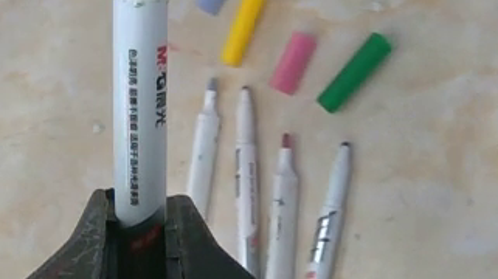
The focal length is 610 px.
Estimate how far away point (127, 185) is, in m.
0.12
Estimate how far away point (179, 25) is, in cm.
34.7
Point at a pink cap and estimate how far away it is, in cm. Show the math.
Pixel: (300, 47)
Endpoints: (281, 90), (306, 33)
Span in the image = sqrt((306 - 281)^2 + (90 - 33)^2) = 62 px
Actual span ≈ 3.1 cm
Depth = focal length * actual span / span in the image = 610 * 3.1 / 62 = 30.5 cm
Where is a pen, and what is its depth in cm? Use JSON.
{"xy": [331, 219], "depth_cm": 28.2}
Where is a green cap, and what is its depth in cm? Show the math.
Pixel: (376, 48)
Endpoints: (324, 108), (385, 38)
Span in the image = sqrt((385 - 324)^2 + (108 - 38)^2) = 93 px
Actual span ≈ 4.2 cm
Depth = focal length * actual span / span in the image = 610 * 4.2 / 93 = 27.5 cm
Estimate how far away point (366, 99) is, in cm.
28.7
